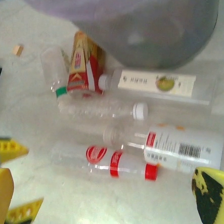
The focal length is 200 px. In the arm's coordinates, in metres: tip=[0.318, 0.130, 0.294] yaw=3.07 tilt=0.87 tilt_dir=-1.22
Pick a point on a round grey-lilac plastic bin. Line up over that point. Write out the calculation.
Round grey-lilac plastic bin: pixel (141, 27)
Going straight down, the gripper lands at: (175, 171)
Error right in the picture ≈ 0.002 m
Error up in the picture ≈ 0.166 m
Picture right, in the arm's axes = (cos(yaw), sin(yaw)) = (cos(3.07), sin(3.07)) = (-0.997, 0.072)
Picture up, in the arm's axes = (-sin(yaw), cos(yaw)) = (-0.072, -0.997)
Move = error right × picture right + error up × picture up = 0.002 × (-0.997, 0.072) + 0.166 × (-0.072, -0.997) = (-0.014, -0.165) m
Target = tip + move = (0.318, 0.130) + (-0.014, -0.165) = (0.304, -0.035) m
Distance to move = √((-0.014)² + (-0.165)²) = 0.166 m
Lined up to begin with (within 0.02 m)? 0.166 ≥ 0.02, so no
